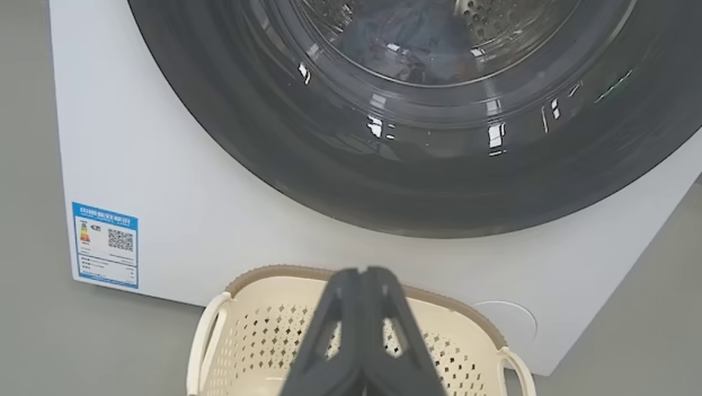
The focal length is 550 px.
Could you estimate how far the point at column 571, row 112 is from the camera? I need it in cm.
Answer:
42.7 centimetres
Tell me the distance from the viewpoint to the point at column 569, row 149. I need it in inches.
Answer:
16.9 inches
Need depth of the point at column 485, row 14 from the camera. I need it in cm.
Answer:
44.4 centimetres
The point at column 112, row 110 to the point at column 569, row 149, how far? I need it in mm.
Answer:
388 millimetres
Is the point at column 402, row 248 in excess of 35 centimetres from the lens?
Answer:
yes
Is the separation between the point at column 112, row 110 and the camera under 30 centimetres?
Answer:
no
